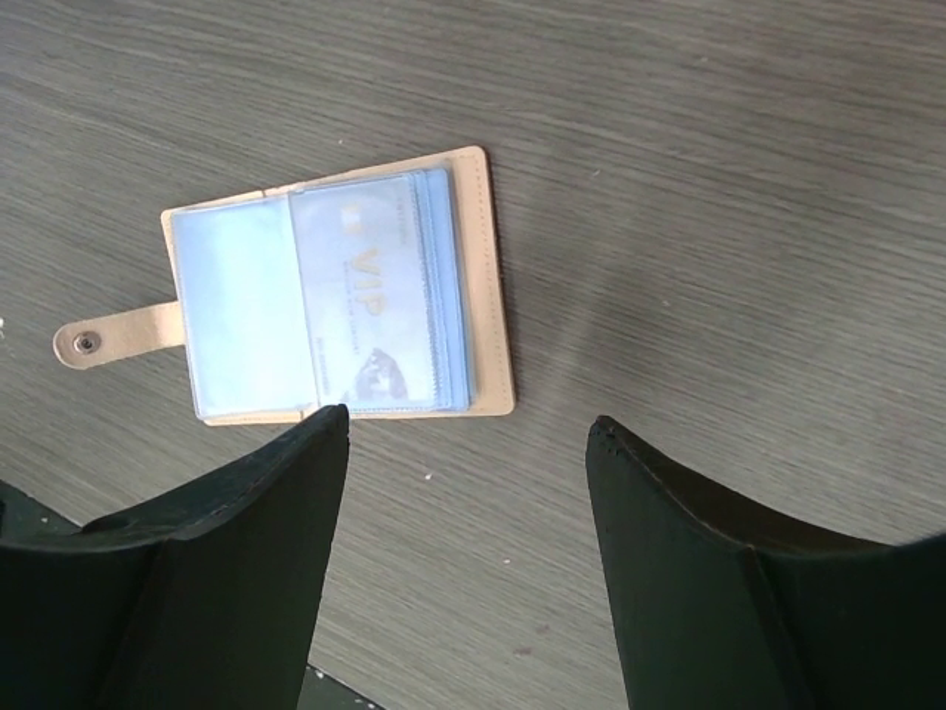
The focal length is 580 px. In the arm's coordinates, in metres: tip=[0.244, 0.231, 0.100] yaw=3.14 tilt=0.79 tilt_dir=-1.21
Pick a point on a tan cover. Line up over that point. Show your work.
Tan cover: at (86, 343)
Where the gripper would land: (541, 371)
Gap right in the image ≈ -0.199 m
Gap up in the image ≈ 0.006 m
Image right, in the arm's axes = (cos(yaw), sin(yaw)) = (cos(3.14), sin(3.14)) = (-1.000, 0.002)
Image up, in the arm's axes = (-sin(yaw), cos(yaw)) = (-0.002, -1.000)
Move = gap right · image right + gap up · image up = -0.199 · (-1.000, 0.002) + 0.006 · (-0.002, -1.000) = (0.199, -0.006) m
Target = tip + move = (0.244, 0.231) + (0.199, -0.006) = (0.443, 0.225) m
Length of the move = √(0.199² + (-0.006)²) = 0.199 m
Already lined up (within 0.02 m)? 0.199 ≥ 0.02, so no
